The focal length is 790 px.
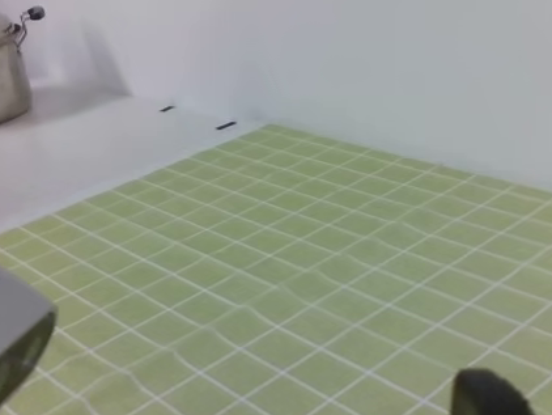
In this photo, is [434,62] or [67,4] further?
[67,4]

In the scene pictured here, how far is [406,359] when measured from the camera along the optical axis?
56.4 centimetres

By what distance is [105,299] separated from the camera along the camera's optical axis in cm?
67.8

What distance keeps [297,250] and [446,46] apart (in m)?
0.279

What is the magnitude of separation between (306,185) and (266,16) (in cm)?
26.4

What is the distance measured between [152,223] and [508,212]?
0.350m

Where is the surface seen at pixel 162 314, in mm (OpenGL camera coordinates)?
(-93, -88, -646)

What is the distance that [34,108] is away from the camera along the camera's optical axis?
1.263m

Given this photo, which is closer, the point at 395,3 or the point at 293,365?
the point at 293,365

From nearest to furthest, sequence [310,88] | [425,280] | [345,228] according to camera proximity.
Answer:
[425,280]
[345,228]
[310,88]

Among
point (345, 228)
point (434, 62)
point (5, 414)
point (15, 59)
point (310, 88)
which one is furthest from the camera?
point (15, 59)

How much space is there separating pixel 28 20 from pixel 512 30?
0.961 meters

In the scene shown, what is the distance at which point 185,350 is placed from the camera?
0.596 meters

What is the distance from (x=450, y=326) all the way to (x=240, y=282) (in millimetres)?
186

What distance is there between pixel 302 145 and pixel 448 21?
0.237m

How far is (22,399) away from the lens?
55.3 centimetres

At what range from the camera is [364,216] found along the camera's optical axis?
2.584ft

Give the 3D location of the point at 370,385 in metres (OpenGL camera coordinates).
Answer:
(0.065, -0.121, -0.539)

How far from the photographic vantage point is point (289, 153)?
0.966 metres

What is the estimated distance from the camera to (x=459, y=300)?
63.1cm

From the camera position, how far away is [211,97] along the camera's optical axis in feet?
3.796

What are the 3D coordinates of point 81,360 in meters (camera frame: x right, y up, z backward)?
(-0.148, -0.116, -0.594)

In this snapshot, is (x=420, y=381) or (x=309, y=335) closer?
(x=420, y=381)
